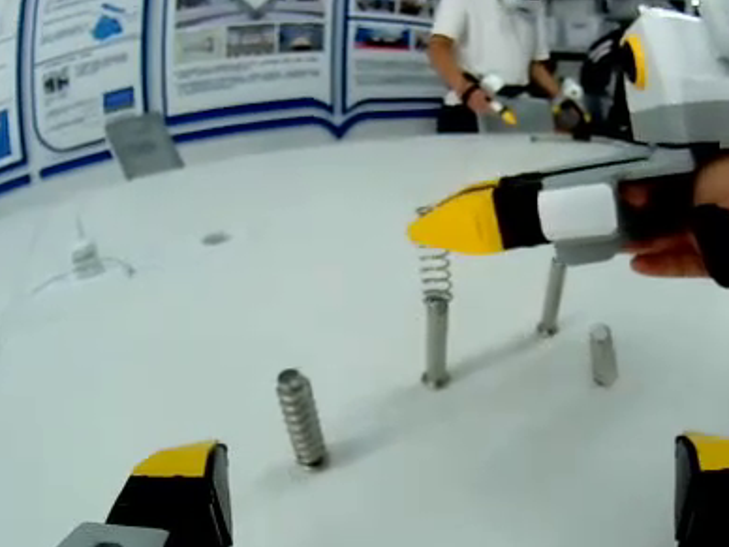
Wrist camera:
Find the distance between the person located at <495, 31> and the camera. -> 124.4 cm
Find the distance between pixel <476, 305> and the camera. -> 31.0 cm
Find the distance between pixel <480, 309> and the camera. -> 30.3 cm
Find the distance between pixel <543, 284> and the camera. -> 33.2 cm
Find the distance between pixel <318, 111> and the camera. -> 215.1 cm
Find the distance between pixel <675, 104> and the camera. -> 10.5 cm
